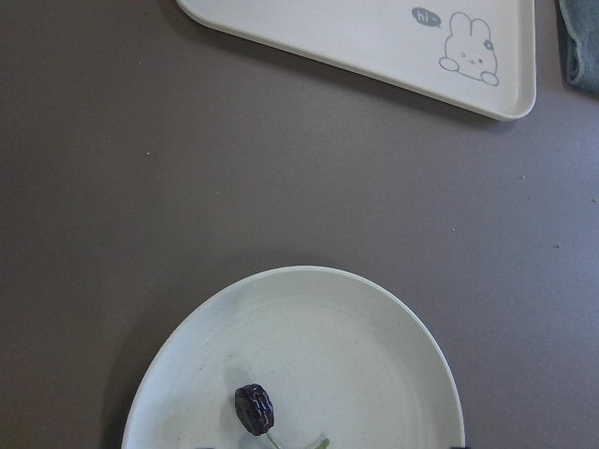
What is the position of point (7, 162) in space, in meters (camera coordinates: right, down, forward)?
(-0.166, -0.037, 0.247)

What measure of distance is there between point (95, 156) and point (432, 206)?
0.23 meters

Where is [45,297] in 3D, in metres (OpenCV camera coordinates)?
(-0.140, 0.039, 0.239)

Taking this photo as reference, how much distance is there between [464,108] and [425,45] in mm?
62

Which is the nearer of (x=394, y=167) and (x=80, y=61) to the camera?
(x=80, y=61)

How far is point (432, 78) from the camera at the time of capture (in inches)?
13.88

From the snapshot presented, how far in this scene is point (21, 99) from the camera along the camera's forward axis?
10.09 inches

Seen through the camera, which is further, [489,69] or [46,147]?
[489,69]

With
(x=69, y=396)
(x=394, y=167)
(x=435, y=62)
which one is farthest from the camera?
(x=435, y=62)

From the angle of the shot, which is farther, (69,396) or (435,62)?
(435,62)

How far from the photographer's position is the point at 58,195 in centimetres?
25.1

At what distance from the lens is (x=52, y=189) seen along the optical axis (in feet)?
0.82

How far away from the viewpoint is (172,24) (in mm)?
296

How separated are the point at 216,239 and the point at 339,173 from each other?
100mm

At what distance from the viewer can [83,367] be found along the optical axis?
23.7cm

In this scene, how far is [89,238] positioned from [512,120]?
34.1 cm

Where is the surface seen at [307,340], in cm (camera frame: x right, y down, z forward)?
(0.5, 7.2, 27.4)

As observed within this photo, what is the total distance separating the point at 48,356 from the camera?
23.3cm

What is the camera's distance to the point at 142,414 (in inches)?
8.73

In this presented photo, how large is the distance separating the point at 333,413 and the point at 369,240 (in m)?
0.12

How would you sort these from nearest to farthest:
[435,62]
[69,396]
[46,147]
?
[69,396], [46,147], [435,62]

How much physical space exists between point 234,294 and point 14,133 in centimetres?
15.8

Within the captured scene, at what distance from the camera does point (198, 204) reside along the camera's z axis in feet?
0.90
